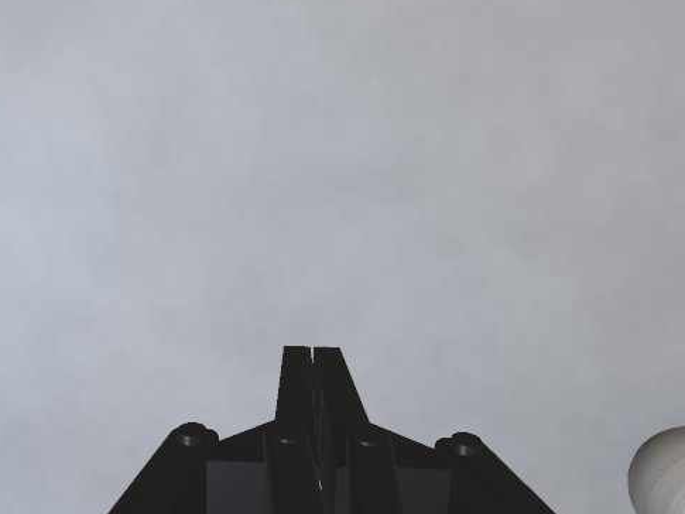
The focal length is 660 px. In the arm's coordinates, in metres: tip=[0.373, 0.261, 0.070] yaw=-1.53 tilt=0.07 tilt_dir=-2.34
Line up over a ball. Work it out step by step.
Ball: pixel (672, 489)
Going straight down, the gripper lands at: (276, 225)
Gap right in the image ≈ 0.167 m
Gap up in the image ≈ -0.102 m
Image right, in the arm's axes = (cos(yaw), sin(yaw)) = (cos(-1.53), sin(-1.53)) = (0.041, -0.999)
Image up, in the arm's axes = (-sin(yaw), cos(yaw)) = (0.999, 0.041)
Move = gap right × image right + gap up × image up = 0.167 × (0.041, -0.999) + (-0.102) × (0.999, 0.041) = (-0.095, -0.171) m
Goal = tip + move = (0.373, 0.261) + (-0.095, -0.171) = (0.278, 0.090) m
Distance to move = √((-0.095)² + (-0.171)²) = 0.196 m
Lined up before moving (within 0.02 m)? 0.196 ≥ 0.02, so no
